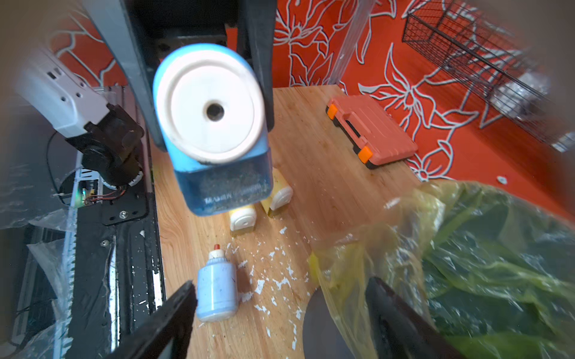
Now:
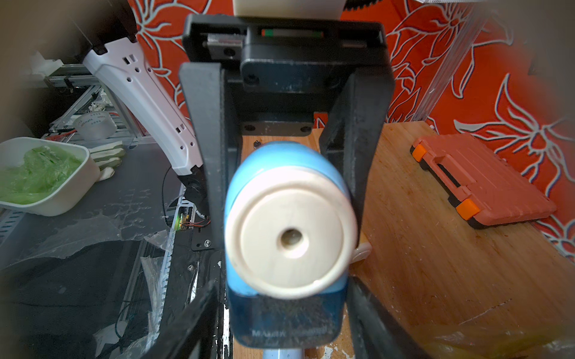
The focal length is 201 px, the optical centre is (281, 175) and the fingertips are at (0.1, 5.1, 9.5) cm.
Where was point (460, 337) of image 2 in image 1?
[350, 237]
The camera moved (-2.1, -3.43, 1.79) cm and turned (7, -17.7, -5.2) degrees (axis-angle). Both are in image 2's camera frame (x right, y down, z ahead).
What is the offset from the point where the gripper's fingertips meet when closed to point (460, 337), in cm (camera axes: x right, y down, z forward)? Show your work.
Same point in image 1: (350, 237)
Lens distortion: small, but non-square pixels can throw off triangulation
Depth by eye ≈ 22.3 cm
Right of the camera ≈ 19.9 cm
Down from the camera ≈ 16.9 cm
Offset = (right, down, depth) − fingertips = (19.9, 16.9, 22.3) − (0.1, 5.1, 9.5) = (19.8, 11.8, 12.8) cm
Is that point where the fingertips would close? no
